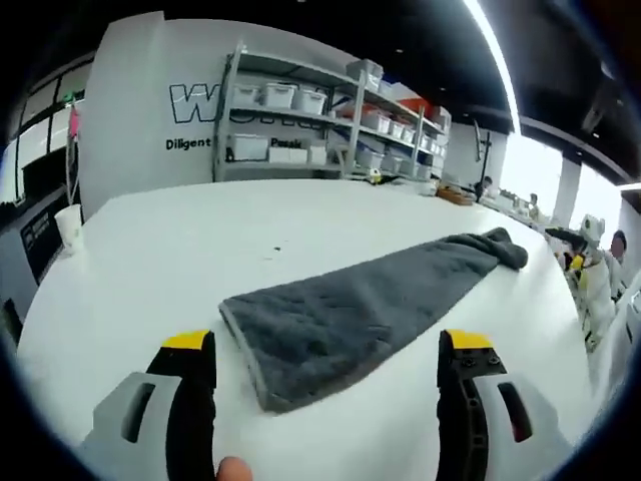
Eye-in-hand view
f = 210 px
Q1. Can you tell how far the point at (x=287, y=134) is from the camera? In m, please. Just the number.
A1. 2.48

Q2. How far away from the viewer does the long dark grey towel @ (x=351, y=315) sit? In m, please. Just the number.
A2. 0.19

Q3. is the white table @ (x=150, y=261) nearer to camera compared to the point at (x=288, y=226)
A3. yes

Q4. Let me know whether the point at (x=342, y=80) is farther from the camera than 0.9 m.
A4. yes

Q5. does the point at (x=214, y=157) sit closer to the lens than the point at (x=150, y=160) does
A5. no

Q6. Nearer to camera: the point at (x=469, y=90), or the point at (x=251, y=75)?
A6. point at (x=251, y=75)

